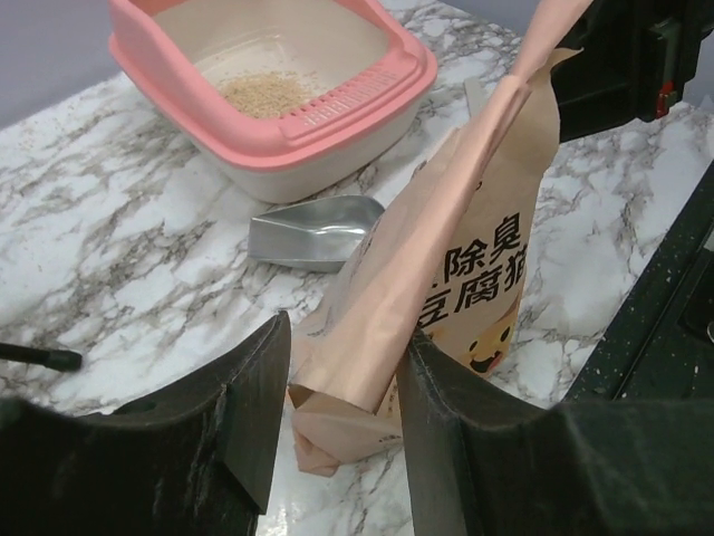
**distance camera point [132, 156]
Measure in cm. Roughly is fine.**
Approx. 53 cm.

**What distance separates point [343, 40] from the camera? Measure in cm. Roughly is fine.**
Approx. 58 cm.

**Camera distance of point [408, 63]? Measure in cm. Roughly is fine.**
Approx. 46 cm.

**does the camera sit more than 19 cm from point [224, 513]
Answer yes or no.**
No.

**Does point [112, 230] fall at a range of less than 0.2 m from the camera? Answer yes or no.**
No.

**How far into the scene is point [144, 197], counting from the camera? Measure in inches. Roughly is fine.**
Approx. 19 in.

